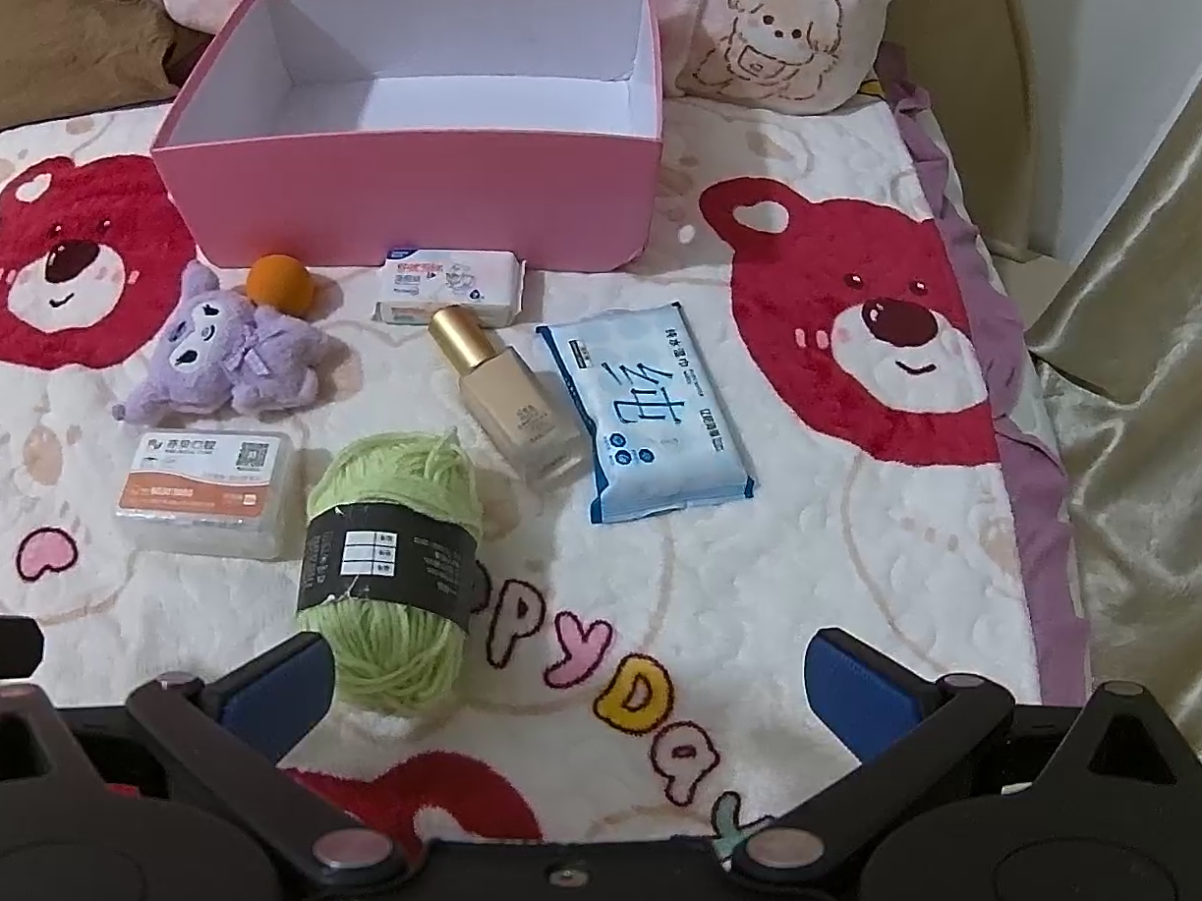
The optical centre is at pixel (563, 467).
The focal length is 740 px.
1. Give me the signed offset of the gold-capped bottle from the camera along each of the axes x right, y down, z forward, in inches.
-1.1, -1.3, 14.5
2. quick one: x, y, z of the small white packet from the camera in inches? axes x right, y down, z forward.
-2.6, -4.3, 16.1
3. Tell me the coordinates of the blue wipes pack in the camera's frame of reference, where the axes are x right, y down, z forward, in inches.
1.5, -1.2, 14.8
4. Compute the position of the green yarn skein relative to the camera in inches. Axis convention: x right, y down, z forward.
-2.6, 1.5, 10.9
